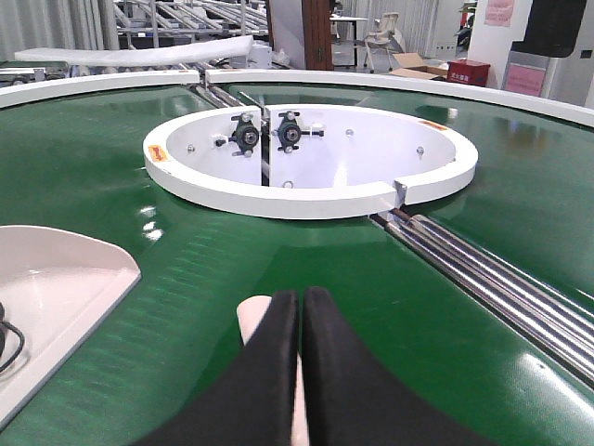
<question>For the spot @ 195,270 and the spot @ 251,315, which is farther from the camera?</question>
<answer>The spot @ 195,270.</answer>
<question>depth from camera for the point at 84,361</question>
<answer>16.2 in.</answer>
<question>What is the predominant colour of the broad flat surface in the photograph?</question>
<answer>Dark green</answer>
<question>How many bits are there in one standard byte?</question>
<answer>Eight bits</answer>
<question>Is the point at 239,145 in front of the point at 304,81, as seen from the camera? Yes or no?</question>
<answer>Yes.</answer>
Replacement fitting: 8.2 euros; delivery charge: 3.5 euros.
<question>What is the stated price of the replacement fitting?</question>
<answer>The replacement fitting costs 8.2 euros.</answer>
<question>Give me the depth of the spot @ 55,296.</question>
<answer>19.3 in.</answer>
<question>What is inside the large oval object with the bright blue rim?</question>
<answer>The rim is white, not blue; two dark fittings are inside.</answer>
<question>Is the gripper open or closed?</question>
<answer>The state of the gripper cannot be determined from this photograph.</answer>
